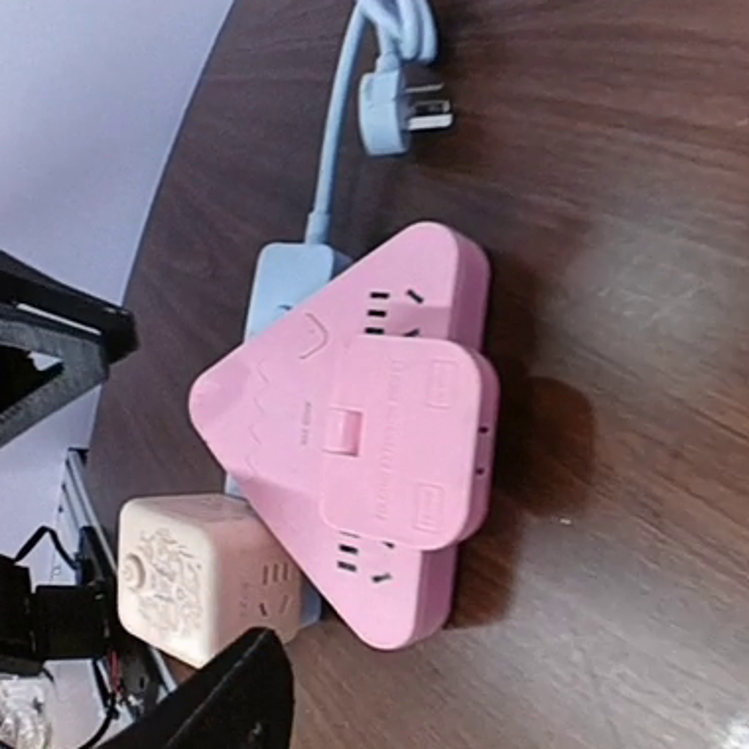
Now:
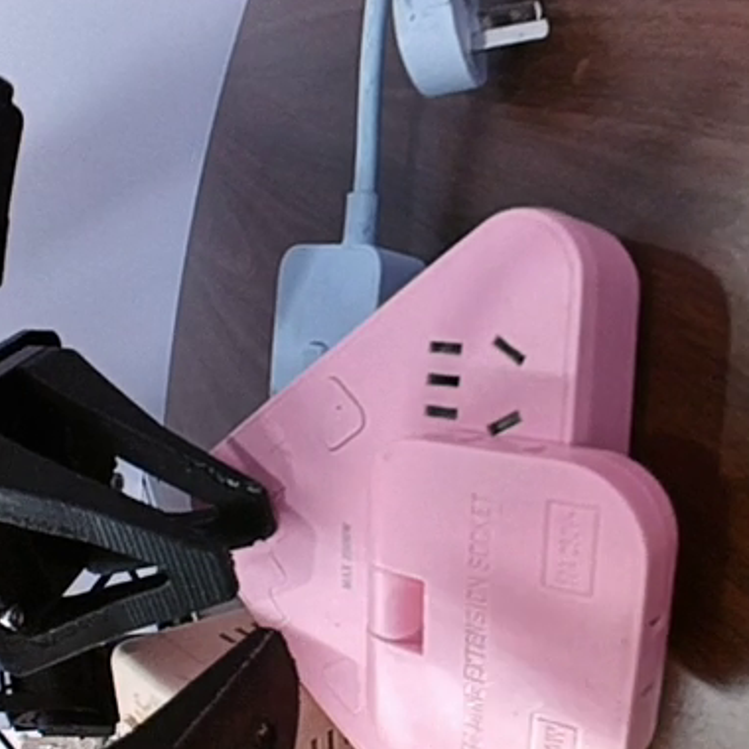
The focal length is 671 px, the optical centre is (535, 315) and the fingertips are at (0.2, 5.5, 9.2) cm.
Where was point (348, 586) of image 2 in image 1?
[305, 443]
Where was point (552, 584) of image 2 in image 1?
[432, 404]
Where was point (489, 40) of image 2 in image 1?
[414, 123]
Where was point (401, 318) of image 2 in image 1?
[352, 280]
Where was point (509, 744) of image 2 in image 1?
[404, 504]
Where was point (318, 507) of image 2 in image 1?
[288, 396]
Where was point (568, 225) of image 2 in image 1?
[451, 231]
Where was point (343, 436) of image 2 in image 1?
[311, 348]
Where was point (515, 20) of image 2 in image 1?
[431, 112]
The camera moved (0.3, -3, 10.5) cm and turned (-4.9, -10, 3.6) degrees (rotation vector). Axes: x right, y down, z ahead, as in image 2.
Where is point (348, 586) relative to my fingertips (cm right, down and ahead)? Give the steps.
Same point in image 1: (305, 443)
Lens distortion: large, but it has little effect on this depth
Without the rotation = (305, 443) rotated by (4.9, 10, -3.6) degrees = (438, 390)
Shift in y = 390 - 586 = -196 px
Pixels from centre = 390 - 315 = 75 px
Depth = (focal length × move down - pixels from centre × move ahead) / shift = (671 × (-3) - 75 × 10.5) / (-196) = (-2013 - 787.5) / (-196) = -2800.5 / (-196) = 14.3 cm
Right of the camera ≈ -4.4 cm
Down from the camera ≈ 6.3 cm
From the fingertips = (right, down, depth) - fingertips = (-4.4, 6.3, 14.3) - (0.2, 5.5, 9.2) = (-4.6, 0.8, 5.1) cm
Between the fingers? no
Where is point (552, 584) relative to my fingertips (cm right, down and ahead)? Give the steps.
Same point in image 1: (432, 404)
Lens distortion: large, but it has little effect on this depth
Without the rotation = (432, 404) rotated by (4.9, 10, -3.6) degrees = (554, 348)
Shift in y = 348 - 584 = -236 px
Pixels from centre = 348 - 315 = 33 px
Depth = (focal length × move down - pixels from centre × move ahead) / shift = (671 × (-3) - 33 × 10.5) / (-236) = (-2013 - 346.5) / (-236) = -2359.5 / (-236) = 10.0 cm
Right of the camera ≈ 0.3 cm
Down from the camera ≈ 4.2 cm
From the fingertips = (right, down, depth) - fingertips = (0.3, 4.2, 10.0) - (0.2, 5.5, 9.2) = (0.1, -1.3, 0.8) cm
Between the fingers? maybe
